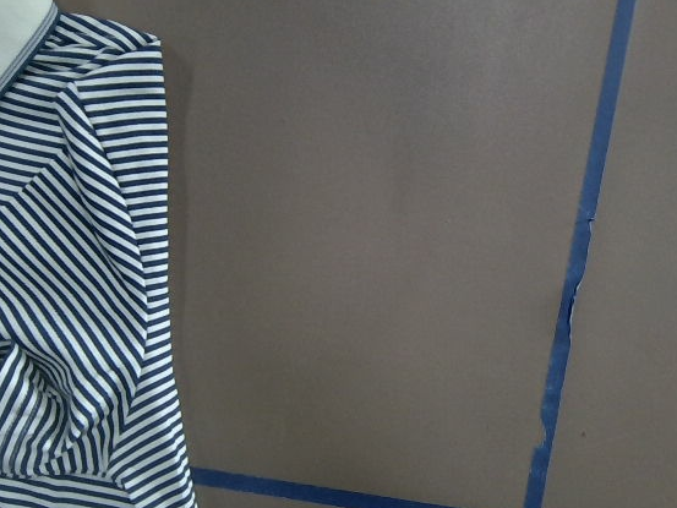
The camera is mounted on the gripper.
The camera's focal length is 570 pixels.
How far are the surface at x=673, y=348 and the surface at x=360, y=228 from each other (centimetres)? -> 19.0
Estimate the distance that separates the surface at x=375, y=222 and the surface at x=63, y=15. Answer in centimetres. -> 20.2
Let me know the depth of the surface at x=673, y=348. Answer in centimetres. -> 31.5
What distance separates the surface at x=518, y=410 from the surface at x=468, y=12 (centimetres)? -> 22.4
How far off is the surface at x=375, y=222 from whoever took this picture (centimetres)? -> 31.4
